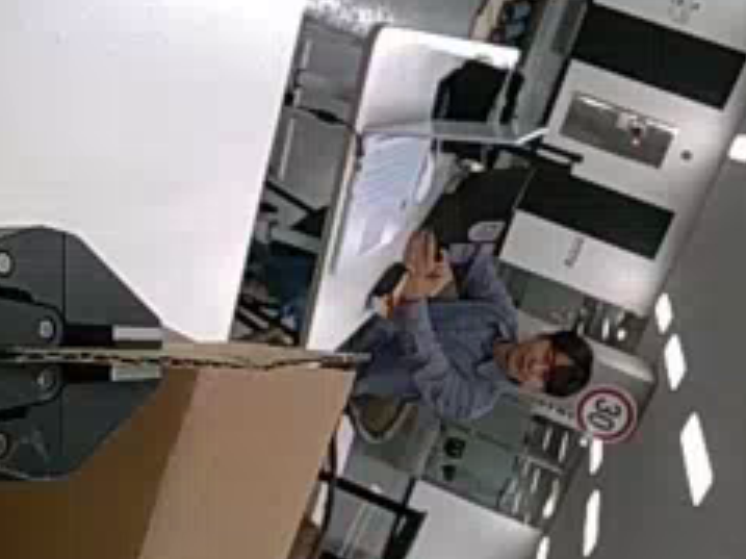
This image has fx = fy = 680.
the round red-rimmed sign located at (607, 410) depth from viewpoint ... 5.0 meters.
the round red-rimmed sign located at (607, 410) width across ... 0.4 meters.
